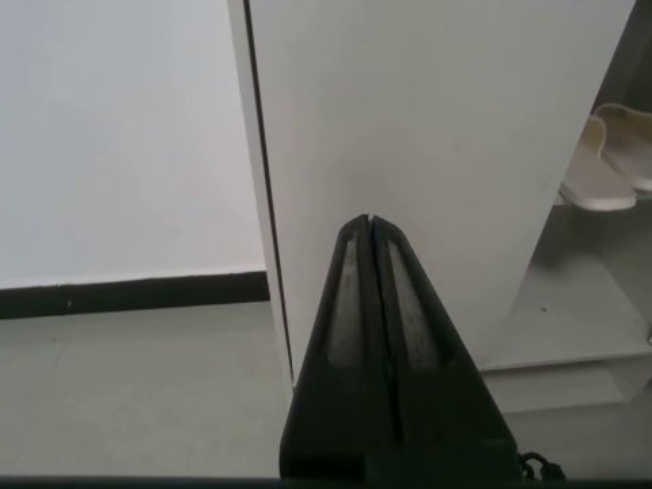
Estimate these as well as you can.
**Question:** how far between the point at column 205, row 315 and the grey floor at pixel column 106, row 394
A: 21.7 cm B: 47.6 cm C: 9.9 cm
**Answer:** A

**Question:** What's the distance from my viewpoint to the point at column 63, row 409?
A: 352.3 cm B: 162.5 cm C: 34.6 cm D: 74.9 cm
**Answer:** D

**Question:** Compare the depth of the grey floor at pixel column 106, row 394 and the point at column 610, row 139. Which is farther?
A: the point at column 610, row 139 B: the grey floor at pixel column 106, row 394
**Answer:** B

**Question:** The point at column 205, row 315 is how far from the camera?
A: 137.7 cm B: 215.7 cm C: 87.9 cm D: 338.0 cm
**Answer:** C

**Question:** what's the real distance the point at column 6, row 325 to the point at column 571, row 353
A: 59.5 cm B: 101.3 cm
**Answer:** B

**Question:** Which one is closer up, the point at column 591, row 357 or the point at column 6, row 325?
A: the point at column 591, row 357 B: the point at column 6, row 325
**Answer:** A

**Question:** Please compute the straight-line distance between the point at column 63, row 409 and the point at column 610, row 139.
A: 93.6 cm B: 48.8 cm
**Answer:** A

**Question:** How far is the point at column 571, row 353 from me, looking through this camera?
A: 136.3 cm B: 29.1 cm C: 63.0 cm D: 13.4 cm
**Answer:** C

